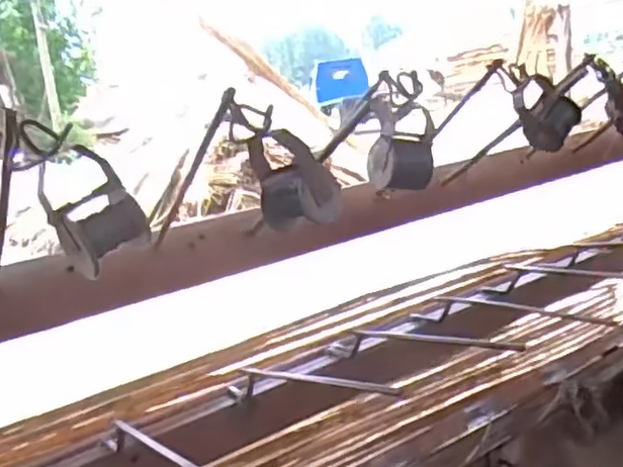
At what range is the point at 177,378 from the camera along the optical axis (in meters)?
0.776

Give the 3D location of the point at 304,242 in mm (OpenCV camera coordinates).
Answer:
(-8, 11, 852)

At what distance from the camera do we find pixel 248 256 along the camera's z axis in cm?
79.2

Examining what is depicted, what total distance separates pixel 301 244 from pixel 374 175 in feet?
0.854

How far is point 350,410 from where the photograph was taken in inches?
40.36

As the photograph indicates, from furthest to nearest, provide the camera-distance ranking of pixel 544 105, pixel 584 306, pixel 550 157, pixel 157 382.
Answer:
pixel 584 306 → pixel 550 157 → pixel 157 382 → pixel 544 105

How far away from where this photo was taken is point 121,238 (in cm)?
42.5

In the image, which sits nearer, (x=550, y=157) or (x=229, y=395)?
(x=229, y=395)

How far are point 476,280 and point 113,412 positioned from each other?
22.87 inches

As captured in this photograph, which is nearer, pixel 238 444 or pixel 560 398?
pixel 238 444

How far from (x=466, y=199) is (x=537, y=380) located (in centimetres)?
26.8

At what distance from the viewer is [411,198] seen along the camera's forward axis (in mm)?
887

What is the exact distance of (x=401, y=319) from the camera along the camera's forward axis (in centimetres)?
99.1

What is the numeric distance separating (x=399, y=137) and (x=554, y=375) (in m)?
0.523

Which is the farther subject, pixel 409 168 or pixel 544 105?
pixel 544 105

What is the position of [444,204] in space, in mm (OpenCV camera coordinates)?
(183, -40, 918)

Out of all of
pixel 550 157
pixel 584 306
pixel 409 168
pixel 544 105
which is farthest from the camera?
pixel 584 306

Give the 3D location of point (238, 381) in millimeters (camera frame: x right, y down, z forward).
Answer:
(-89, 180, 811)

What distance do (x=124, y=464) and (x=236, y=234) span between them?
10.84 inches

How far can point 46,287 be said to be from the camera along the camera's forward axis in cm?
63.9

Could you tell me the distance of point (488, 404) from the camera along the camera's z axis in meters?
0.863

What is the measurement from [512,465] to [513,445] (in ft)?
0.130

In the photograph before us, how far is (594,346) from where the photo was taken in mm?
1015
